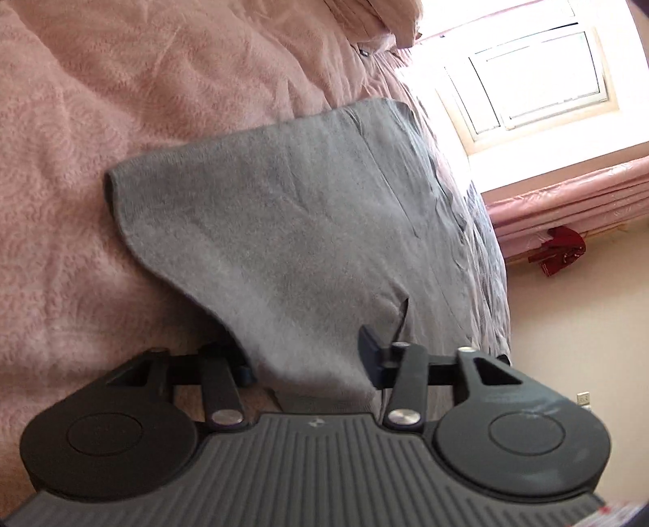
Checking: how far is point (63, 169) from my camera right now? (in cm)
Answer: 9.0cm
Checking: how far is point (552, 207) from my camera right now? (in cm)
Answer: 156.1cm
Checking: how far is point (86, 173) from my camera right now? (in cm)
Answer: 9.9cm
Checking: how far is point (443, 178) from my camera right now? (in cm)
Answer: 74.3cm
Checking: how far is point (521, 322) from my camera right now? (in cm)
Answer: 173.1cm
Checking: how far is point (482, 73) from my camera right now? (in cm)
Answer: 178.2cm
